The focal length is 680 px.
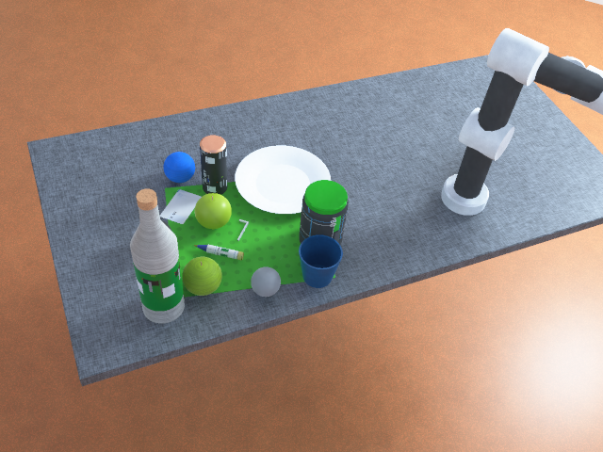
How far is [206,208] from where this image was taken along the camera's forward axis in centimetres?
136.1

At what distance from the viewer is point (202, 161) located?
1.40 meters

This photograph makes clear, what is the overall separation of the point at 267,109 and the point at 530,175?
0.66 metres

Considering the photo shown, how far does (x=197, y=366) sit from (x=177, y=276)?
2.517ft

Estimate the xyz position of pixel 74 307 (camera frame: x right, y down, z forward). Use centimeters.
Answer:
(-41.5, 15.0, 126.8)

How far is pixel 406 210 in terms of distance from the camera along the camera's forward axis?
58.33 inches

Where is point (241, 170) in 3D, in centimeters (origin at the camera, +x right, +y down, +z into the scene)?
(-13.1, -12.1, 150.0)

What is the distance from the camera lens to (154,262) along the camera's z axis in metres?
1.12

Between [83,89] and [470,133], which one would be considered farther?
[83,89]

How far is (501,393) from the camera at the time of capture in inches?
74.27

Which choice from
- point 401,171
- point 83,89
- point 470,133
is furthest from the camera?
point 83,89

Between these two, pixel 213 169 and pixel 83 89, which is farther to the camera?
pixel 83 89

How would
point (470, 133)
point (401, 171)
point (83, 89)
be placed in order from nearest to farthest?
point (470, 133)
point (401, 171)
point (83, 89)

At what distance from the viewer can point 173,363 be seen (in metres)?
1.89

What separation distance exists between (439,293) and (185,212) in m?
0.98

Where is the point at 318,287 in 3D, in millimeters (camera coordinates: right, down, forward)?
(34, 121, 1327)

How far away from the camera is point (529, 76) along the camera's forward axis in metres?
1.22

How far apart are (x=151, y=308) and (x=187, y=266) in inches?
4.01

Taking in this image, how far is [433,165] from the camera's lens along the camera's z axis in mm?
1582

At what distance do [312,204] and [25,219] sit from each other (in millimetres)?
1267

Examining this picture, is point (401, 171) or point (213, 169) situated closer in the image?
point (213, 169)

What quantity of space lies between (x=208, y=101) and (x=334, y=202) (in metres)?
1.47

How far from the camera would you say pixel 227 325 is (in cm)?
126.3
